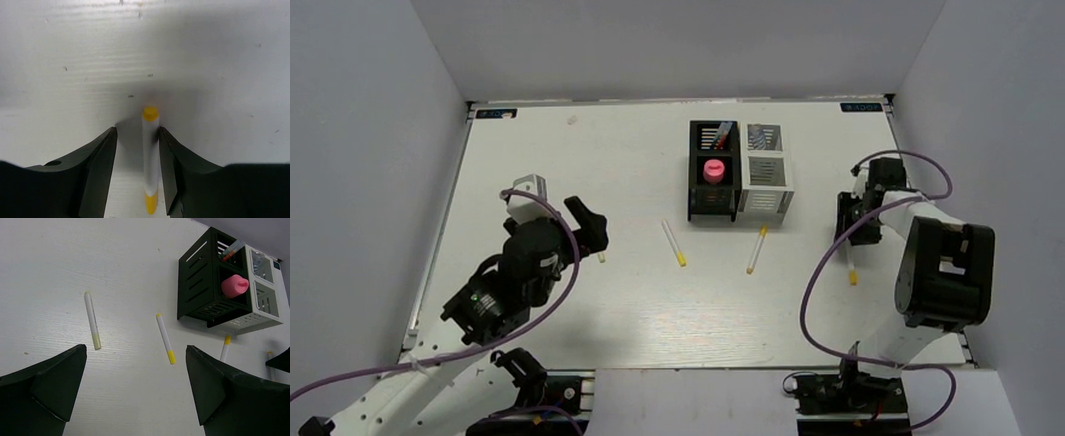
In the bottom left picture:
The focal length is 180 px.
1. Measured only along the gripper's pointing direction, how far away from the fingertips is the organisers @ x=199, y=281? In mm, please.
256 mm
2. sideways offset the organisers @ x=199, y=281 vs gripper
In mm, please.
Right by 135 mm
